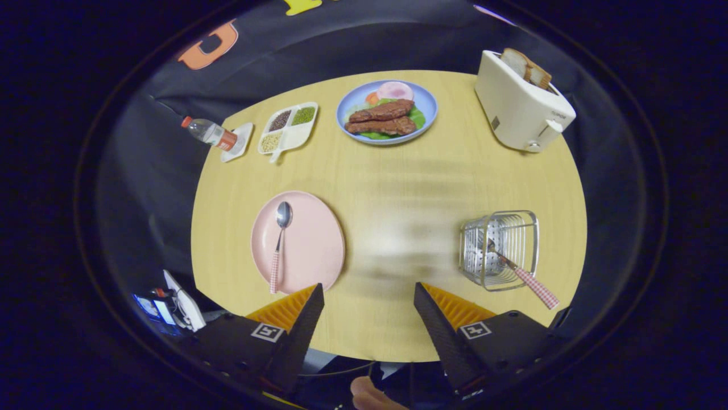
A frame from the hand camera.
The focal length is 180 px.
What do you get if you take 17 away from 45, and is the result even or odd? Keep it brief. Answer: 28, which is even
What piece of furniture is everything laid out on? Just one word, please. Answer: Table
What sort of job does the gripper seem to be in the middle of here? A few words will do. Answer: Arranging tableware for a meal
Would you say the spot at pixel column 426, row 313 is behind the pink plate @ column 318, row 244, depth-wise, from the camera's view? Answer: No
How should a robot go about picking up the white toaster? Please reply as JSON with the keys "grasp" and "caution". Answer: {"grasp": "hold it firmly by both sides of the body and keep it upright", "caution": "make sure it is cool and unplugged, and don't let the bread fall out"}
